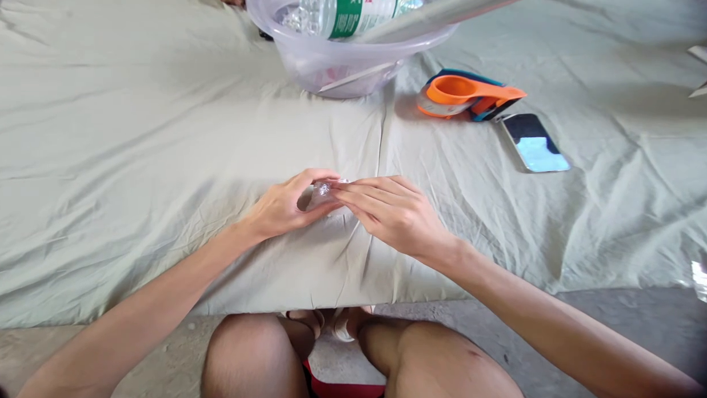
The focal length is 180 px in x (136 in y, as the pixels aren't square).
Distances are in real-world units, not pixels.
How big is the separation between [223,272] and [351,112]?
17.09 inches

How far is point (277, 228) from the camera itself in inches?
8.11

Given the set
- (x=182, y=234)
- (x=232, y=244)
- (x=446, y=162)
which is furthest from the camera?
(x=446, y=162)

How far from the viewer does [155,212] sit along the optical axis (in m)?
0.207

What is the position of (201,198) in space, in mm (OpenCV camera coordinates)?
(-239, -2, 236)

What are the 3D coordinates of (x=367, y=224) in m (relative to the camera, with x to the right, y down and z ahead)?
(0.014, 0.040, 0.222)

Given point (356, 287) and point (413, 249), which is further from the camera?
point (356, 287)

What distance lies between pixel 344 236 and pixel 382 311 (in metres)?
0.660

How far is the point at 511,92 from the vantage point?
0.396 metres

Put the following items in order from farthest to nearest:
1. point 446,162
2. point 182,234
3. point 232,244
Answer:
point 446,162
point 182,234
point 232,244

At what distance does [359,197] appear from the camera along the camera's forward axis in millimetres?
201

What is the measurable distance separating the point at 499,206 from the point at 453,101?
25.2 centimetres

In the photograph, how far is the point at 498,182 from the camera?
1.303 feet

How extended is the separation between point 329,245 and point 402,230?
122 millimetres

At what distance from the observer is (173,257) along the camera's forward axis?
7.78 inches

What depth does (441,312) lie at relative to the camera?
800mm

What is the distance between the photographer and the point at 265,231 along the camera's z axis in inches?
7.98

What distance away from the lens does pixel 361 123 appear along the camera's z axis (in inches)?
14.46

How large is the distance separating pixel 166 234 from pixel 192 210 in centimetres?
5.8

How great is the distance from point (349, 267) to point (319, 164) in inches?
8.72

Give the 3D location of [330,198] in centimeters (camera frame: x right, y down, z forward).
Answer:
(-3.0, -0.1, 23.1)

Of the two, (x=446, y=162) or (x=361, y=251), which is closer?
(x=361, y=251)
